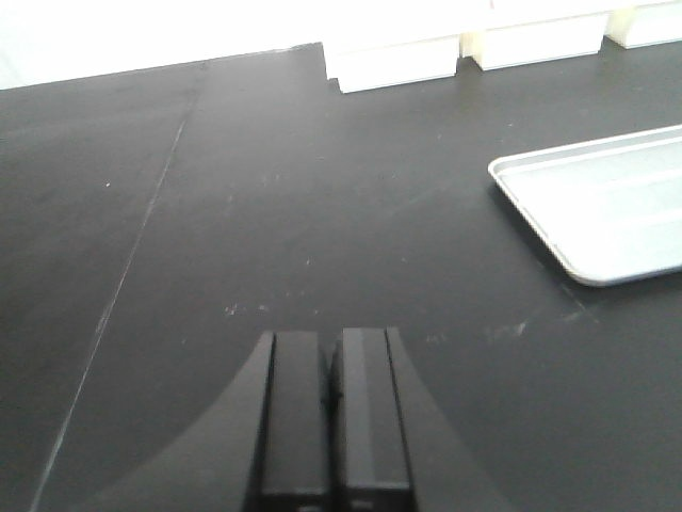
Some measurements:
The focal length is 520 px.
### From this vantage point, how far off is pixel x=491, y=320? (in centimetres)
29.4 cm.

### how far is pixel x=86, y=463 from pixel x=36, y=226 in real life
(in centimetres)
25.2 cm.

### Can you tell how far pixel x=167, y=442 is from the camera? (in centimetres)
25.7 cm.

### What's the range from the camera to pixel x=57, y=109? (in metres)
0.665 m.

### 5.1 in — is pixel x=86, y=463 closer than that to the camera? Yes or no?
No.

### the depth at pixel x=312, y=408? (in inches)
3.5 in.

